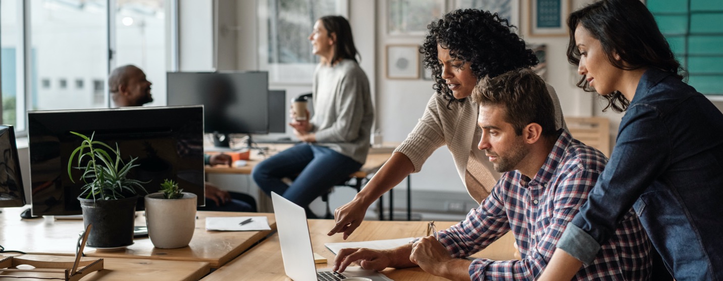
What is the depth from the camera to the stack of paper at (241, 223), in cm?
203.3
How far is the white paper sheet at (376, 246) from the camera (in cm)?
181.7
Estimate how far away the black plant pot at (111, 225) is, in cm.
171.4
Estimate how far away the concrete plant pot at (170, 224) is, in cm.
173.7
